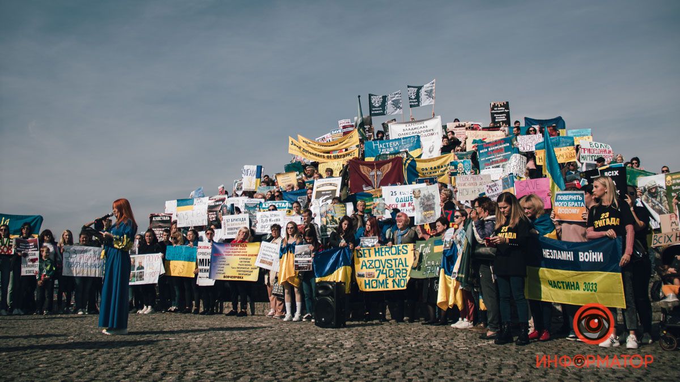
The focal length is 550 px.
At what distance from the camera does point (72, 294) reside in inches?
802

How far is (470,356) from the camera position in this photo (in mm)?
6742

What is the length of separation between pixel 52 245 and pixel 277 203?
258 inches

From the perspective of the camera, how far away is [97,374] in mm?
5867

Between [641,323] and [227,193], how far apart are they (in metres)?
18.7

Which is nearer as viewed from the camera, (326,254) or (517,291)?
(517,291)

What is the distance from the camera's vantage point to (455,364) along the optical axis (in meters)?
6.26

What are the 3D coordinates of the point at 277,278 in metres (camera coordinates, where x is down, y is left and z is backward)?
(2.00, 1.44, -12.70)

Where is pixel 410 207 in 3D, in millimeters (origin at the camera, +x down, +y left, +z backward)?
(454, -1949, -15281)

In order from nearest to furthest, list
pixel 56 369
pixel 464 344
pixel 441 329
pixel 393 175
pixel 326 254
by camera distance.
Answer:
pixel 56 369 < pixel 464 344 < pixel 441 329 < pixel 326 254 < pixel 393 175

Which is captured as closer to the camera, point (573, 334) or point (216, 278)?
point (573, 334)

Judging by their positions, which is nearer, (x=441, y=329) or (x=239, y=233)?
(x=441, y=329)

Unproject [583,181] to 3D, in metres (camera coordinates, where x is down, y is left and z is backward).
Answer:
(-0.29, -7.29, -16.53)

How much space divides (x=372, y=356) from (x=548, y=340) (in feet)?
9.49

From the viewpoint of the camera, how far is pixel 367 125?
1243 inches

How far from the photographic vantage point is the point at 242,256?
44.5 ft

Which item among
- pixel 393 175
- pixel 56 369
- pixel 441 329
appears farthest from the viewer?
pixel 393 175

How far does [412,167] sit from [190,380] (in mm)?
14120

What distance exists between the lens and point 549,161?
13.7 meters

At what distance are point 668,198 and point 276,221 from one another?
33.6 ft

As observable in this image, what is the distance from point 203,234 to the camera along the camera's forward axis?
1758cm

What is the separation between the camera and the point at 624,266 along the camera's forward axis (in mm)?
7398

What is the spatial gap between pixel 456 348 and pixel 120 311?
5387 millimetres
